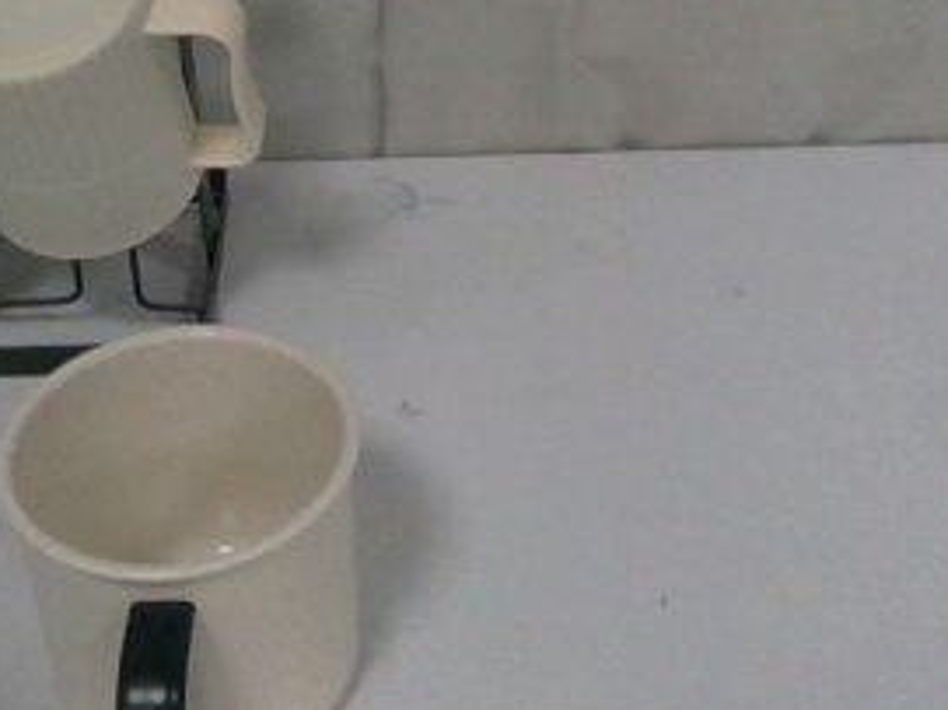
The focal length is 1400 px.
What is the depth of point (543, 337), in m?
0.522
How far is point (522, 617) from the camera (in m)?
0.410
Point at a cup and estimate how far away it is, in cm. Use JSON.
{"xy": [176, 470], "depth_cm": 42.2}
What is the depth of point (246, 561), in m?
0.321
